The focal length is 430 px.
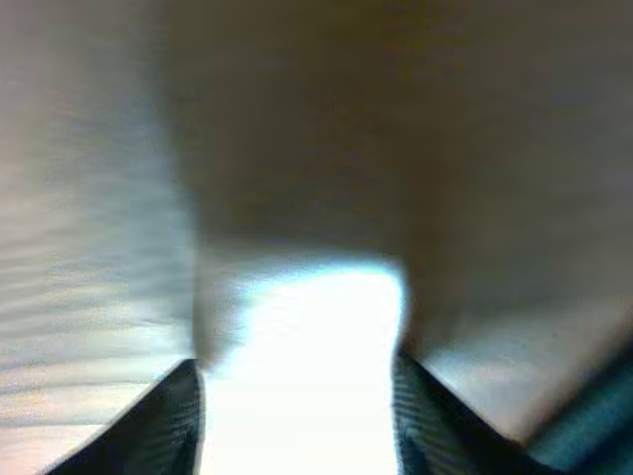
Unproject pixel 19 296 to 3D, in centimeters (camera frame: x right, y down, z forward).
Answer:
(-6.8, 1.3, 9.3)

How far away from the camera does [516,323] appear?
0.287 feet

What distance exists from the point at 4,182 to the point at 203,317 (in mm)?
47

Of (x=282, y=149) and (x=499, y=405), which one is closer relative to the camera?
(x=282, y=149)

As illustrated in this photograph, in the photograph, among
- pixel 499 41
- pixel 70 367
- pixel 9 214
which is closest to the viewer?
pixel 499 41

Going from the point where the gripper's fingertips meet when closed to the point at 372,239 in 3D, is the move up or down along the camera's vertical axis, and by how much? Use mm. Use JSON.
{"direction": "up", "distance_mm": 34}

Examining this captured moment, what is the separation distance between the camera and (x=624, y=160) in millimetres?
70

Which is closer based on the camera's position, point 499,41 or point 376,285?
point 499,41

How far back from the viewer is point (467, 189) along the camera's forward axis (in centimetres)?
7.4

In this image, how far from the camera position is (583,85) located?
2.53 inches

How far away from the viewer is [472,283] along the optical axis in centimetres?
8.3

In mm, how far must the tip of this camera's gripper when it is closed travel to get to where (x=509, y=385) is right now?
48

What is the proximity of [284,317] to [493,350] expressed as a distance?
45 mm

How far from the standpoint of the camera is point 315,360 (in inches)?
3.81

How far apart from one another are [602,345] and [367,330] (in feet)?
0.154

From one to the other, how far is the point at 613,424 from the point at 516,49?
0.263ft

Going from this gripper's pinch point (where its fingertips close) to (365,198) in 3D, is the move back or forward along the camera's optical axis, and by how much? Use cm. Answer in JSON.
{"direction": "back", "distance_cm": 1.9}

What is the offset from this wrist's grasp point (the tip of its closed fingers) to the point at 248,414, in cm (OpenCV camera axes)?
(-1.2, 1.1, 1.4)

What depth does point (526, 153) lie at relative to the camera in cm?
7.0

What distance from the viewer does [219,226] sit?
0.080m

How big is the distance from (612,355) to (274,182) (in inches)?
3.03

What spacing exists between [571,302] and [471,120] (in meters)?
0.043

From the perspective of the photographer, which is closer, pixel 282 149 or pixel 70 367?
pixel 282 149

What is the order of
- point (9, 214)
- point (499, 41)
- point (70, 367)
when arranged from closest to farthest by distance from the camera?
point (499, 41) < point (9, 214) < point (70, 367)

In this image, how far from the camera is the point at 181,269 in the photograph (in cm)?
8.6

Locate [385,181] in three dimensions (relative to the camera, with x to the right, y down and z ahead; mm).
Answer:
(12, -10, 74)

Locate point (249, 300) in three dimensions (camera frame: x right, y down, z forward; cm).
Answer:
(-1.4, 1.3, 8.9)
